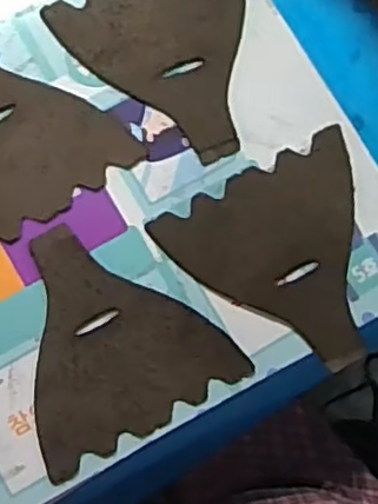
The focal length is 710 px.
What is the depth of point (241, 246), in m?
0.428
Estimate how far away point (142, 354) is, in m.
0.417
